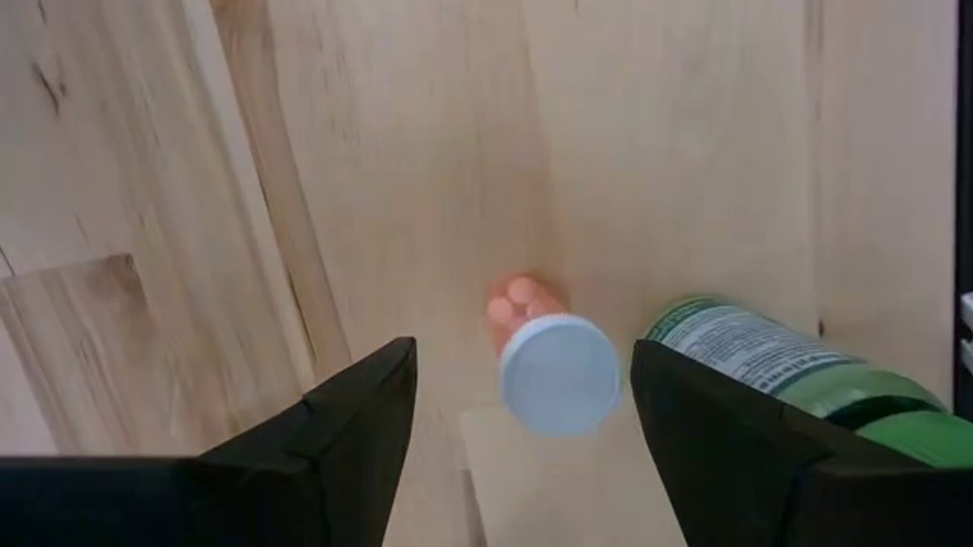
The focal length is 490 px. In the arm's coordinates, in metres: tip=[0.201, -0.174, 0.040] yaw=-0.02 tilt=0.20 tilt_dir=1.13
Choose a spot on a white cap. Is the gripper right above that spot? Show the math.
White cap: at (555, 374)
Spot straight below the gripper: (529, 351)
Error right in the picture ≈ 0.006 m
Error up in the picture ≈ -0.006 m
Picture right, in the arm's axes = (cos(yaw), sin(yaw)) = (cos(-0.02), sin(-0.02)) = (1.000, -0.020)
Picture up, in the arm's axes = (-sin(yaw), cos(yaw)) = (0.020, 1.000)
Move = error right × picture right + error up × picture up = 0.006 × (1.000, -0.020) + (-0.006) × (0.020, 1.000) = (0.006, -0.006) m
Goal = tip + move = (0.201, -0.174) + (0.006, -0.006) = (0.207, -0.180) m
Distance to move = √(0.006² + (-0.006)²) = 0.008 m
Lined up (within 0.02 m)? 0.008 < 0.02, so yes
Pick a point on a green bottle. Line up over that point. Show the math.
Green bottle: at (768, 365)
Spot straight below the gripper: (529, 351)
Error right in the picture ≈ 0.063 m
Error up in the picture ≈ -0.007 m
Picture right, in the arm's axes = (cos(yaw), sin(yaw)) = (cos(-0.02), sin(-0.02)) = (1.000, -0.020)
Picture up, in the arm's axes = (-sin(yaw), cos(yaw)) = (0.020, 1.000)
Move = error right × picture right + error up × picture up = 0.063 × (1.000, -0.020) + (-0.007) × (0.020, 1.000) = (0.063, -0.008) m
Goal = tip + move = (0.201, -0.174) + (0.063, -0.008) = (0.264, -0.182) m
Distance to move = √(0.063² + (-0.008)²) = 0.064 m
Lined up to begin with (within 0.02 m)? 0.064 ≥ 0.02, so no
